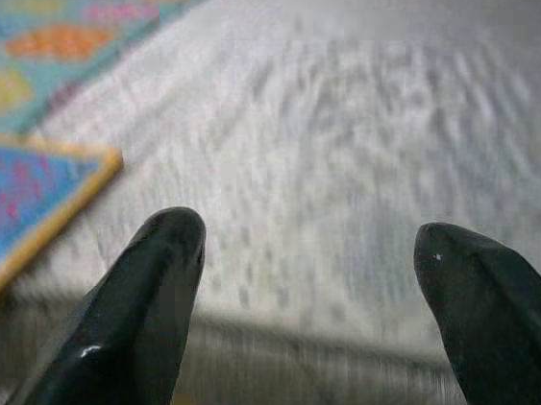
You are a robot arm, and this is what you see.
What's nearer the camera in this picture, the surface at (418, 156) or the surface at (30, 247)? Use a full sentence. Between the surface at (30, 247) and the surface at (418, 156), the nearer to the camera turns out to be the surface at (30, 247).
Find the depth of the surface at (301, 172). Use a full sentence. Looking through the camera, the surface at (301, 172) is about 319mm away.
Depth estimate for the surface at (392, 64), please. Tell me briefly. Measured from the camera, the surface at (392, 64) is 523mm away.
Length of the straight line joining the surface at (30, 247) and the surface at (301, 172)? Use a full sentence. Between the surface at (30, 247) and the surface at (301, 172), the distance is 195mm.
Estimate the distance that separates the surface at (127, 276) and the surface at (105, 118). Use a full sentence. A string stretched from the surface at (127, 276) to the surface at (105, 118) would measure 356mm.
